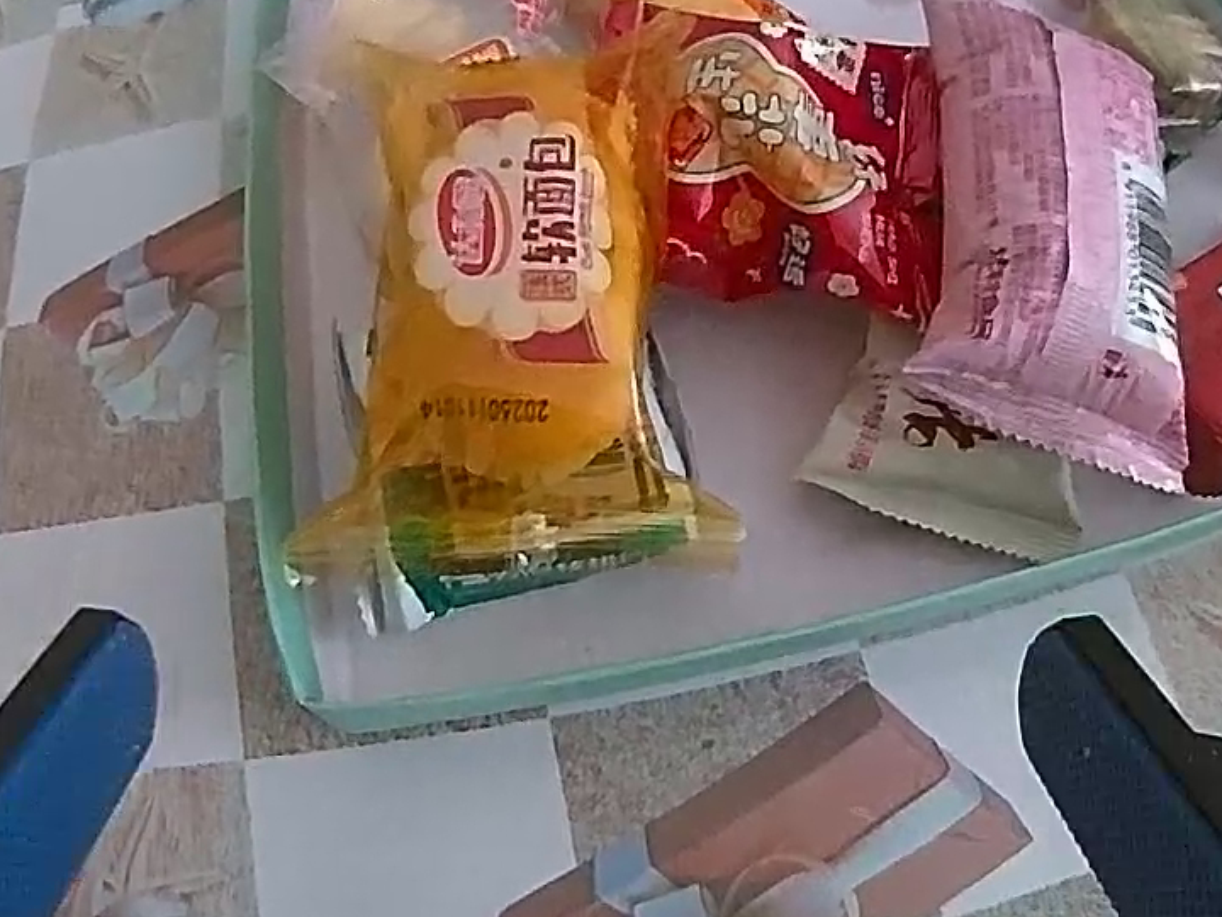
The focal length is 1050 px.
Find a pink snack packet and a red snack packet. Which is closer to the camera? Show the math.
Pink snack packet: at (1046, 345), depth ≈ 17.4 cm
Red snack packet: at (800, 146), depth ≈ 20.3 cm
Depths: 17.4 < 20.3
Closer: pink snack packet
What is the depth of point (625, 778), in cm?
19.6
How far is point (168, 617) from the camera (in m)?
0.219
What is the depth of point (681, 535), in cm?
17.8
